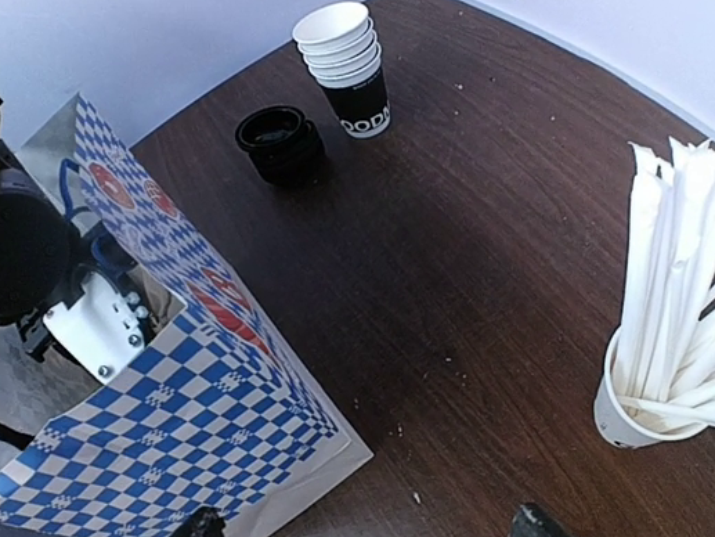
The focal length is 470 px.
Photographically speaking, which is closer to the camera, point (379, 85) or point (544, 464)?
point (544, 464)

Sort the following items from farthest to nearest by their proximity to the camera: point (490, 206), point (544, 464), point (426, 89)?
point (426, 89) → point (490, 206) → point (544, 464)

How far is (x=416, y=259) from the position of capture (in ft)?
1.552

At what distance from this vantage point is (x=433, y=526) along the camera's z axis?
1.101 feet

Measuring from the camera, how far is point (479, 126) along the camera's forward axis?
548 mm

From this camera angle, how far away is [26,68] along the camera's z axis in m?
0.587

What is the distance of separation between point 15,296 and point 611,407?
13.09 inches

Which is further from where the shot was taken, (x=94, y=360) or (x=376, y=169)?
(x=376, y=169)

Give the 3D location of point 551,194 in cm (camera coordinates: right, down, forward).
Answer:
(20.6, -8.0, 46.8)

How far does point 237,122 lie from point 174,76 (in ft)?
0.650

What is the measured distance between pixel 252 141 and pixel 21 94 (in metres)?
0.451

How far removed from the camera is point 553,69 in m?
0.571

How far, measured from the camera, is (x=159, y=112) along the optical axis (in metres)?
0.787

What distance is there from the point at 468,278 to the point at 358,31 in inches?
11.18

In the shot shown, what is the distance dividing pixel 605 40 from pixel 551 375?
481 mm

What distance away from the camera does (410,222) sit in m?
0.499

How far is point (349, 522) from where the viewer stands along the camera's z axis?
35.5 cm

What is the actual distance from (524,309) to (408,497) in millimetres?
197

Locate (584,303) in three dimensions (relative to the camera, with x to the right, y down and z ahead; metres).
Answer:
(0.209, 0.031, 0.398)

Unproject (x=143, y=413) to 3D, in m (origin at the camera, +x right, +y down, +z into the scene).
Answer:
(-0.083, 0.055, 0.163)

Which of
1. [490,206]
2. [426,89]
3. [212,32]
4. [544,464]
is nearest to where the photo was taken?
[544,464]

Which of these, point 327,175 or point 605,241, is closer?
point 605,241

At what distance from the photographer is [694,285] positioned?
21.6 centimetres
